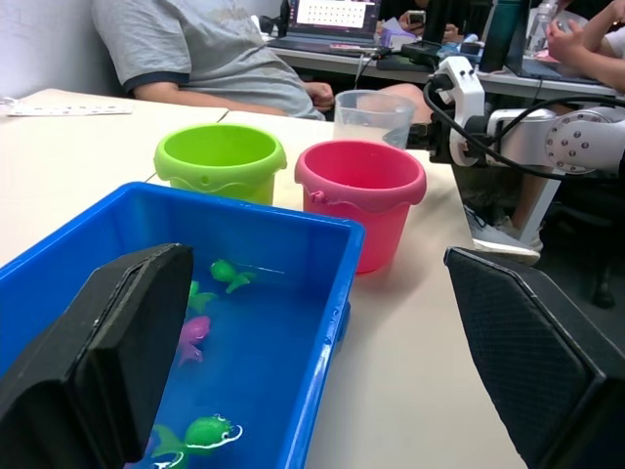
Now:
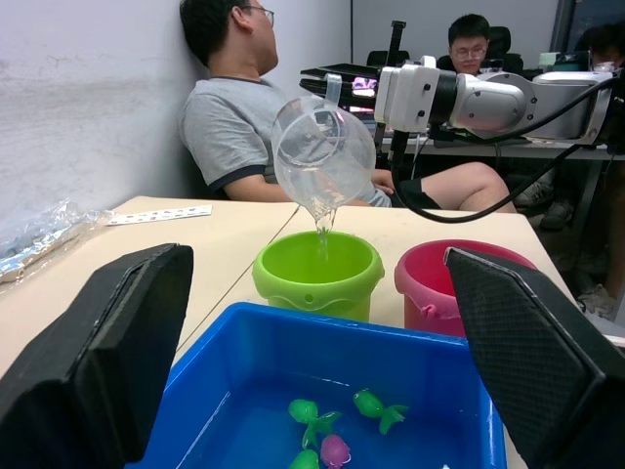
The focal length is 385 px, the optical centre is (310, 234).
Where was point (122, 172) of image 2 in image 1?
[26, 56]
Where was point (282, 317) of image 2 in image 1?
[178, 196]
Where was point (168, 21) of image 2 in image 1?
out of view
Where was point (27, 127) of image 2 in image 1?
out of view
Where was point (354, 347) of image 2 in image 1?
[244, 225]
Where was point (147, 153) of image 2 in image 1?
[58, 39]
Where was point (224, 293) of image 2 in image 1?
hidden
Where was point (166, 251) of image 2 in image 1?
on the gripper
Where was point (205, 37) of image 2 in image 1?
out of view
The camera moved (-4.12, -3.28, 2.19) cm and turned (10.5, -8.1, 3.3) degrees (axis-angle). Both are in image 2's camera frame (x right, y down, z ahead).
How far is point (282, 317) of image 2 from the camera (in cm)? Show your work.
Same point in image 1: (178, 196)
Lens distortion: small
Corrected for the turn = (178, 196) rotated by (-10.5, 8.1, -3.3) degrees = (237, 273)
Shift in x = 237 - 282 = -45 px
Pixels from centre = 237 - 310 = -73 px
Depth = (focal length * move right - pixels from centre * move ahead) / shift = (385 * (-4.12) - (-73) * 2.19) / (-45) = (-1586.2 - (-159.87)) / (-45) = -1426.33 / (-45) = 31.7 cm
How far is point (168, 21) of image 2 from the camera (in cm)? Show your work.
Same point in image 1: out of view, so can't triangulate
Estimated depth ~ 88.2 cm
